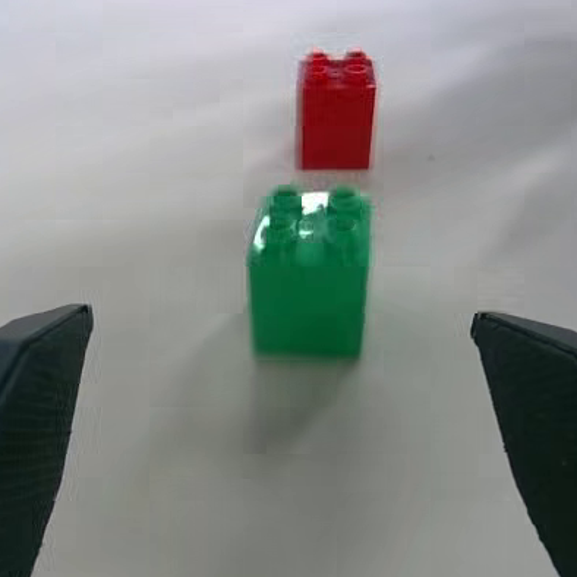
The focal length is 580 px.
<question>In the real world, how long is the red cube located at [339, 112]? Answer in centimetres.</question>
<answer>About 5.1 centimeters</answer>
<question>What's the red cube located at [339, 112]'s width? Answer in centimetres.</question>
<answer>About 3.2 centimeters</answer>
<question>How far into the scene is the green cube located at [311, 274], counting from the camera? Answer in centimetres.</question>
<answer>About 16.0 centimeters</answer>
